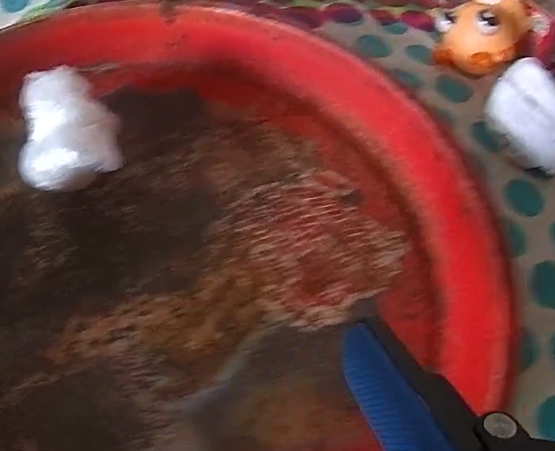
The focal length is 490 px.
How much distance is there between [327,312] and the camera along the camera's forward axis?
0.653 ft

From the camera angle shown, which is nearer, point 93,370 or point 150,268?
point 93,370

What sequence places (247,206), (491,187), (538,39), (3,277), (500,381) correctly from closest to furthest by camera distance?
(500,381) < (3,277) < (247,206) < (491,187) < (538,39)

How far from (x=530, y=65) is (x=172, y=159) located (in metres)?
0.20

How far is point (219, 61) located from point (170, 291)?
0.480 ft

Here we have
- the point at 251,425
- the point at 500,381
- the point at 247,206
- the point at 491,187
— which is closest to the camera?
the point at 500,381

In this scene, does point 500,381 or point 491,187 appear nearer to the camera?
point 500,381

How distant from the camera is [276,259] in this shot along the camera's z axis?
212 millimetres

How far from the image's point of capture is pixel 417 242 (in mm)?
221

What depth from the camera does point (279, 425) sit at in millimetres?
171

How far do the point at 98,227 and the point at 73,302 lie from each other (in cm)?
4.0

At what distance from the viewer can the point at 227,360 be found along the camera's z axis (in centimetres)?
18.4

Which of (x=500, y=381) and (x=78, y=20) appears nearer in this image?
(x=500, y=381)

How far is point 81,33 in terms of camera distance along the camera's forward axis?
0.854ft

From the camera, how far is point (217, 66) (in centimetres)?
27.7

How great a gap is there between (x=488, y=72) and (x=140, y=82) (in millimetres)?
230

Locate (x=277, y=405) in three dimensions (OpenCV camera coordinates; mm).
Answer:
(3, 66, 175)

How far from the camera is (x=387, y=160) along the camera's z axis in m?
0.24

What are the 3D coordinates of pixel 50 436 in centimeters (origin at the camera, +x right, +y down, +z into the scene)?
(-7.8, 8.1, 15.6)

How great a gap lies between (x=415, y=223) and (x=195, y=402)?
0.410 ft

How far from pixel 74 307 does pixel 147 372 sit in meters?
0.04

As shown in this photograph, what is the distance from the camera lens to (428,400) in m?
0.09

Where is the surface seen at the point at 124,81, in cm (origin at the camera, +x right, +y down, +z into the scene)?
(-8.9, -8.6, 27.3)
